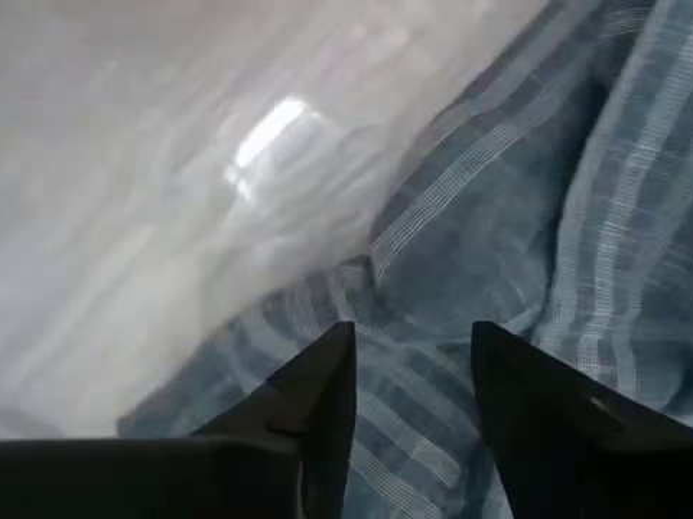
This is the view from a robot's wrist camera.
Estimate depth: the spot at pixel (679,381).
[1] 18 centimeters
[2] 13 centimeters
=> 1
The spot at pixel (260,454) and the spot at pixel (556,120): which of them is farther from the lens?
[1] the spot at pixel (556,120)
[2] the spot at pixel (260,454)
=> 1
Let me know the depth of the spot at pixel (647,381).
[1] 8 centimeters
[2] 18 centimeters
=> 2
Depth reading at the spot at pixel (586,316)?
[1] 4 centimeters
[2] 7 centimeters
[3] 11 centimeters
[4] 18 centimeters
=> 4
What's the depth to the spot at pixel (332,437)?
[1] 11 centimeters
[2] 7 centimeters
=> 2
What distance is there between the spot at pixel (260,454) and the spot at pixel (302,212)?
[1] 7 centimeters
[2] 14 centimeters
[3] 63 centimeters
[4] 30 centimeters
=> 2
Find the distance between the spot at pixel (302,212) and the camera.
[1] 38 centimeters
[2] 81 centimeters
[3] 9 centimeters
[4] 18 centimeters
=> 4
